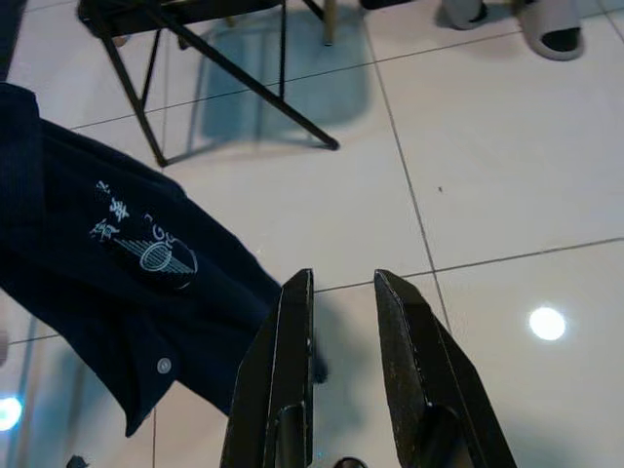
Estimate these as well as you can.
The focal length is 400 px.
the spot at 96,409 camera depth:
797 millimetres
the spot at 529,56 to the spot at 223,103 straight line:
745 millimetres
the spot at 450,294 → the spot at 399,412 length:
722 millimetres
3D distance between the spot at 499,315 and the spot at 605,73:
602 millimetres
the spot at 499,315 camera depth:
722 millimetres
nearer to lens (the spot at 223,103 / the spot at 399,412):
the spot at 399,412
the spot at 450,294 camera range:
753 millimetres
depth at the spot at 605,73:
855 millimetres
